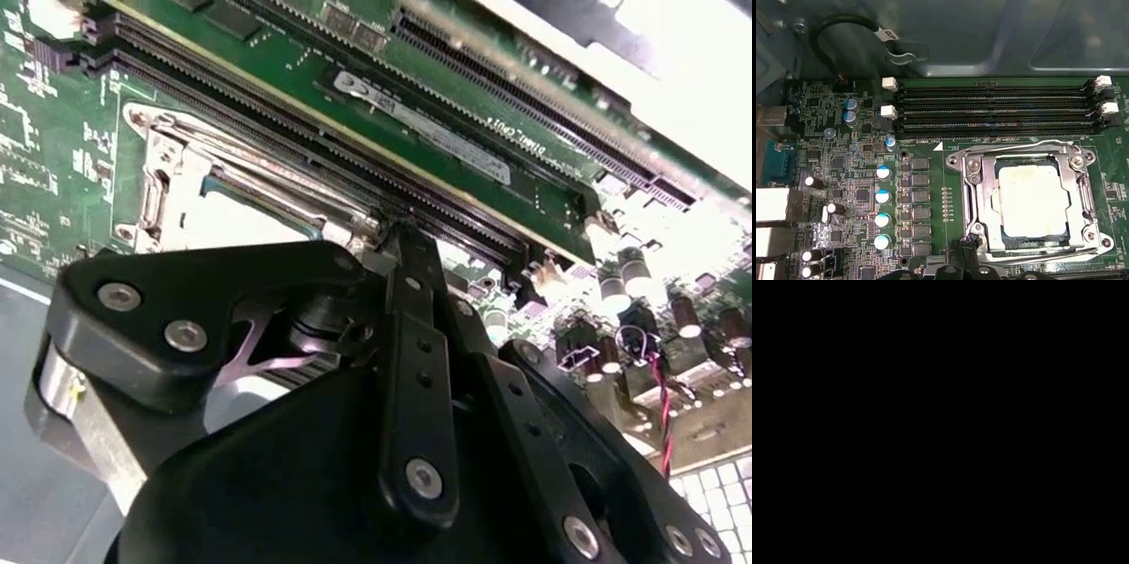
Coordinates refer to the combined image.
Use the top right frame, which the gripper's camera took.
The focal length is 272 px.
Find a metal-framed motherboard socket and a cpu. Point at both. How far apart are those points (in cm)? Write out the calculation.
Metal-framed motherboard socket: at (976, 197), depth ≈ 17.1 cm
Cpu: at (1033, 200), depth ≈ 17.0 cm
Gap across the image ≈ 3.5 cm
Depth gap = 17.1 - 17.0 = 0.1 cm
Distance = sqrt(gap across the image^2 + depth gap^2) = sqrt(3.5^2 + 0.1^2) = 3.5 cm
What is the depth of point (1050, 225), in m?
0.166
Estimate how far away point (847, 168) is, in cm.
17.8
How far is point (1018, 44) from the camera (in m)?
0.173
